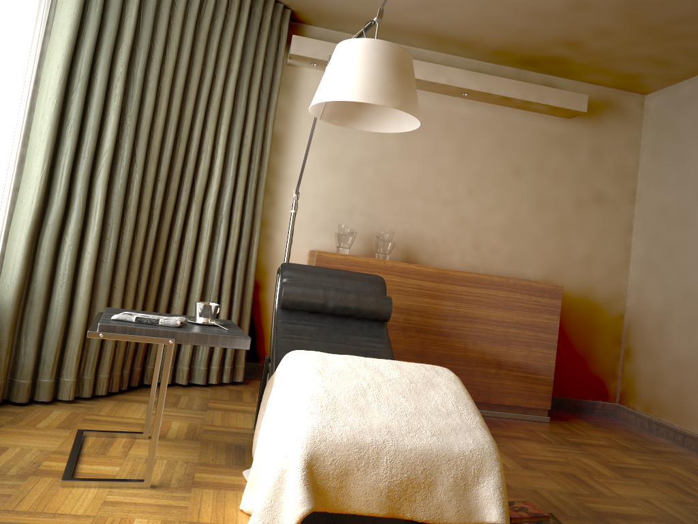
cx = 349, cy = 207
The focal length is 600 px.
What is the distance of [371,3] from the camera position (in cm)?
378

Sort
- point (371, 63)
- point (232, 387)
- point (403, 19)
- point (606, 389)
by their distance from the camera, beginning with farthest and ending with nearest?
point (606, 389), point (403, 19), point (232, 387), point (371, 63)

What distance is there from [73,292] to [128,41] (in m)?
1.26

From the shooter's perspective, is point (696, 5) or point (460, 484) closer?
point (460, 484)

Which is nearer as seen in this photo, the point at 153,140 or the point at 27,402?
the point at 27,402

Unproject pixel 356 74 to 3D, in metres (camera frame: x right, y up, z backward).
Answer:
(0.03, 0.49, -2.22)

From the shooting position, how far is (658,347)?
417 centimetres

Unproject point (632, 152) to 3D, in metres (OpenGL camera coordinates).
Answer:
(2.21, 0.43, -4.68)

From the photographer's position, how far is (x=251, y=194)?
3.82 m

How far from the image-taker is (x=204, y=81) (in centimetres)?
350

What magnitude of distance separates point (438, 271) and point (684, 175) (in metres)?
1.89

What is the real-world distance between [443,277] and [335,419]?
7.48ft

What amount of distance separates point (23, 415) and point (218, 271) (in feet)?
4.27

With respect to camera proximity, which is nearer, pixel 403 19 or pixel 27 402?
pixel 27 402

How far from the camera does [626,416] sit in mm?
4372

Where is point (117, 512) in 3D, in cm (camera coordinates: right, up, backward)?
(-69, -91, -180)

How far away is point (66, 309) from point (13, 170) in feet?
2.25

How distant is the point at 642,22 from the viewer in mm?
3541

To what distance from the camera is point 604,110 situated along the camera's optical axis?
4.66 m

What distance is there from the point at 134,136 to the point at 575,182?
10.4ft

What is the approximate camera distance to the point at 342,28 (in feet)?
14.0

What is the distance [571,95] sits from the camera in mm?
4356

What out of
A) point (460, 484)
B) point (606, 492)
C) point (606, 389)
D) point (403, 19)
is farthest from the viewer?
point (606, 389)
